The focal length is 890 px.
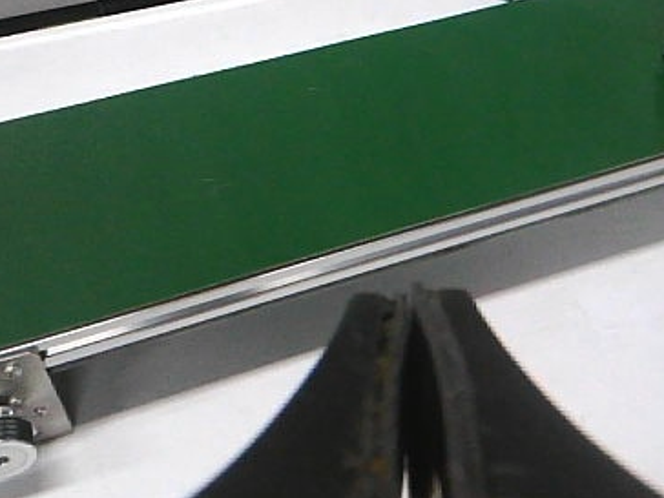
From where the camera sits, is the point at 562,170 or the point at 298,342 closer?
the point at 562,170

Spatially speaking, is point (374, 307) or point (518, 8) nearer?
point (374, 307)

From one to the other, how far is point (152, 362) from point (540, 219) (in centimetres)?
20.8

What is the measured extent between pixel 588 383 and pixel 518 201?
0.095m

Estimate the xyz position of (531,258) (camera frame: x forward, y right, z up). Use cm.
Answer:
(49.0, 11.0, -0.5)

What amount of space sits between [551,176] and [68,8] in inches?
15.79

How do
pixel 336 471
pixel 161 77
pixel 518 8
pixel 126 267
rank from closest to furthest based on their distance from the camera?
pixel 336 471
pixel 126 267
pixel 518 8
pixel 161 77

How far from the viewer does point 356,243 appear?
419 mm

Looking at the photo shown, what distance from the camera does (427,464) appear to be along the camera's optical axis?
105mm

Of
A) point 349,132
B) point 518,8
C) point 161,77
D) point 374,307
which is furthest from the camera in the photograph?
point 161,77

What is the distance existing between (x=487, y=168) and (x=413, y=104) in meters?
0.061

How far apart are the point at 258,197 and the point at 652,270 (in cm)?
21.5

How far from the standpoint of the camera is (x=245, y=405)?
0.449 metres

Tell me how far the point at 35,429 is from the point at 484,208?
230mm

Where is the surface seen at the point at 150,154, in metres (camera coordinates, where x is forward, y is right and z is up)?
(0.465, -0.093, 0.049)

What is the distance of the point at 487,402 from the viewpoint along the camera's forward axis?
0.089 metres

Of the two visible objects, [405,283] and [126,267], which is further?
[405,283]

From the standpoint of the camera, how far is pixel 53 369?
415 mm

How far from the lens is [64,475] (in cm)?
43.6

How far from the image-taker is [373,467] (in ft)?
0.258

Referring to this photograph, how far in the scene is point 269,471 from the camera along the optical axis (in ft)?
0.255

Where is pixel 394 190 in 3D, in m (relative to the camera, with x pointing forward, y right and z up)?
(0.437, 0.031, 0.028)

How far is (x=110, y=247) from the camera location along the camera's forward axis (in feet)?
1.407
